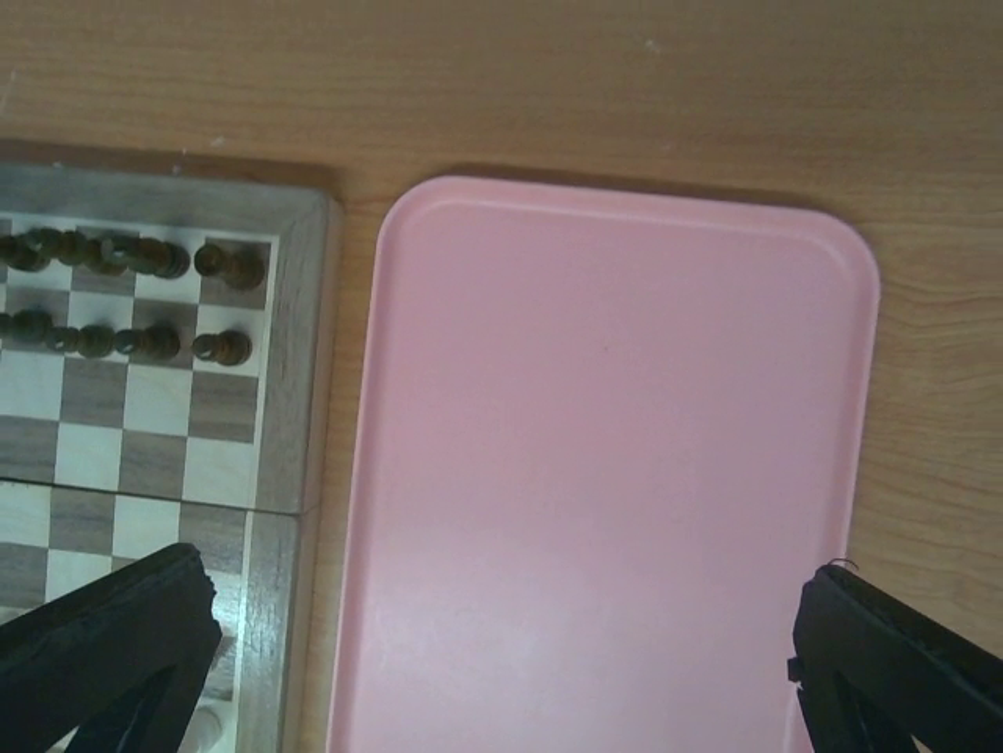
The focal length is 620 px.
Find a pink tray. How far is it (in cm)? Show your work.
Location: (615, 385)
Edge pixels: (356, 461), (849, 507)
Span in pixels = √((849 - 356)² + (507 - 461)²) = 495 px
Physical span ≈ 22.4 cm
Distance from the camera = focal length · physical span / span in pixels = 620 · 22.4 / 495 = 28.1 cm
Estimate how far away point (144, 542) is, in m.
0.275
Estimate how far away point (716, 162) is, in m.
0.278
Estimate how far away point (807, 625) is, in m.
0.089
